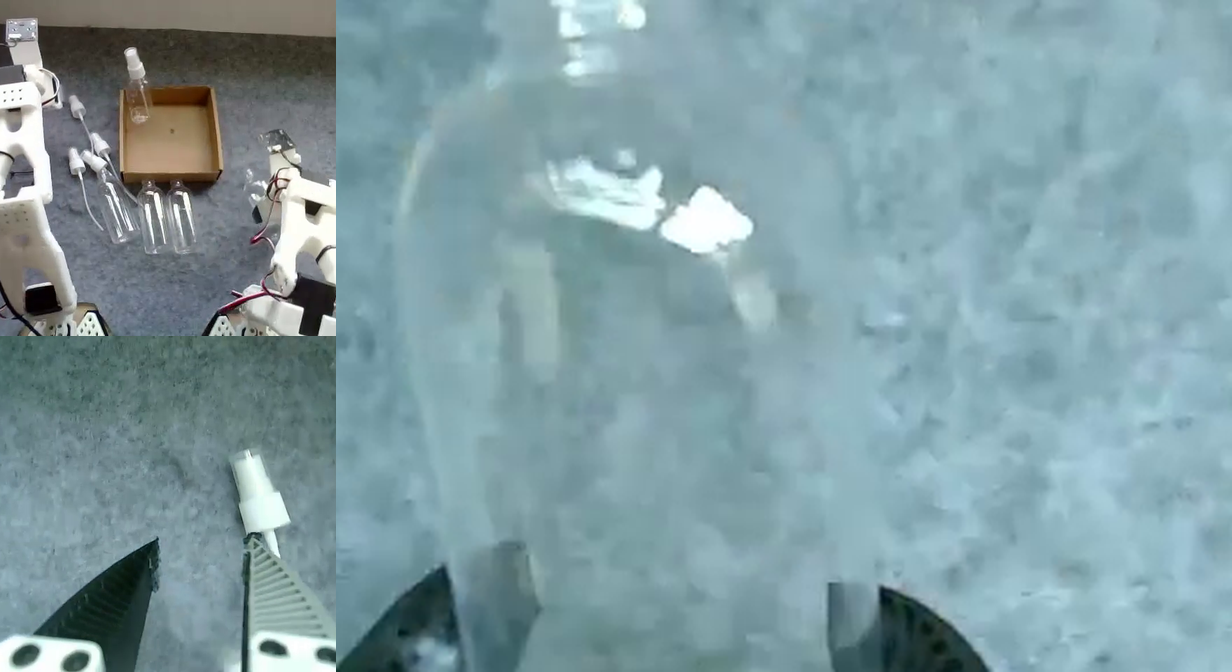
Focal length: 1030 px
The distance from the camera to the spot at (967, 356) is 12.8 cm.
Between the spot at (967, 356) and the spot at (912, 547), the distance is 2.6 cm.
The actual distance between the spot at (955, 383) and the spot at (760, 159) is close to 3.7 cm.
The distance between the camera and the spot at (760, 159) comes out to 11.8 cm.
